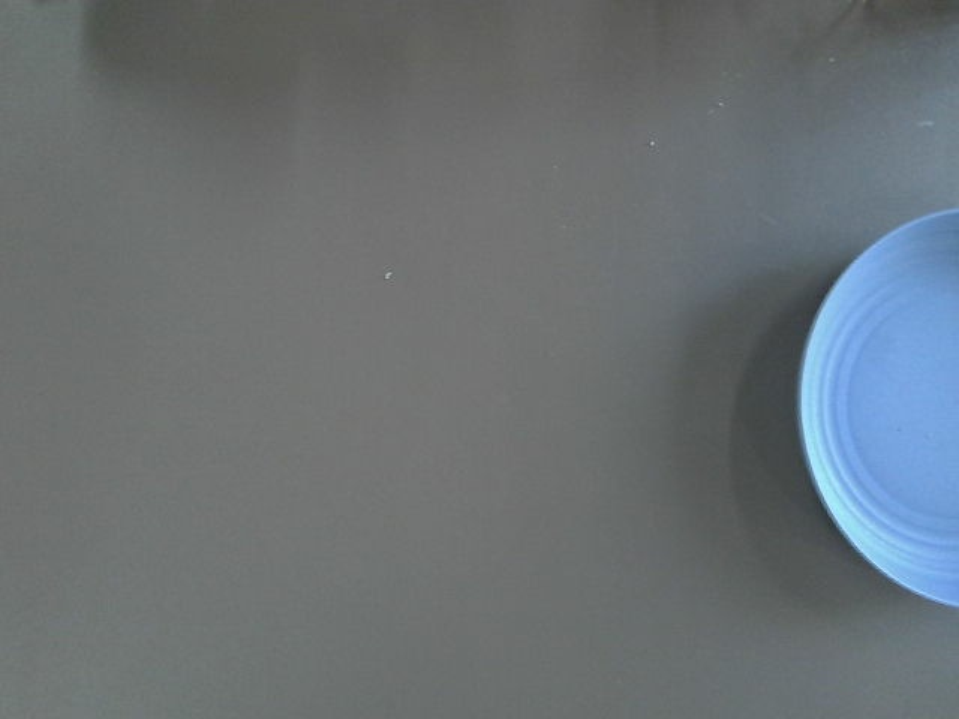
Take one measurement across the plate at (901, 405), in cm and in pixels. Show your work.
Real span ≈ 18.1 cm
Edges: (878, 240), (878, 569)
Span in pixels = 569 − 240 = 329 px
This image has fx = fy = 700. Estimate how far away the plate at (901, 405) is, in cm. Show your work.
Depth = focal length × real span ÷ span in pixels = 700 × 18.1 ÷ 329 = 38.5 cm
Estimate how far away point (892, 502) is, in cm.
40.0
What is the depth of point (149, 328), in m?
0.376
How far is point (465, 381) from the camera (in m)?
0.389
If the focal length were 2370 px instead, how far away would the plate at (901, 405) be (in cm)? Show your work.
Depth = focal length × real span ÷ span in pixels = 2370 × 18.1 ÷ 329 = 130.4 cm
